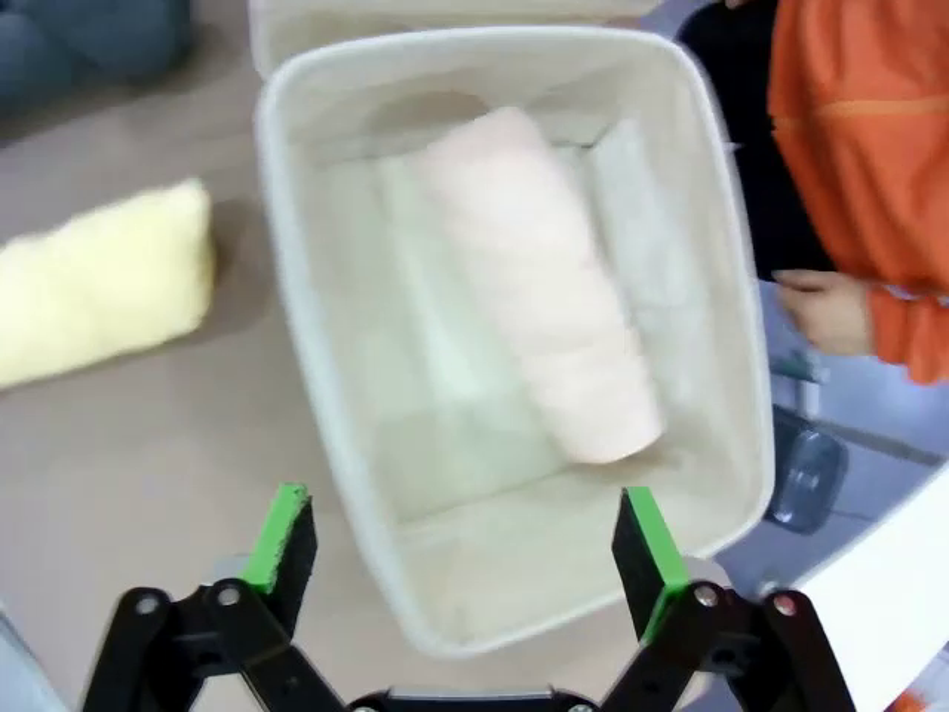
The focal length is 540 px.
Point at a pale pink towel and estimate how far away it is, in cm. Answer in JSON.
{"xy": [519, 226], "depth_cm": 27.4}
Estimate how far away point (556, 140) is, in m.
0.33
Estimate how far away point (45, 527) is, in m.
0.27
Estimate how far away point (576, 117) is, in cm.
31.1
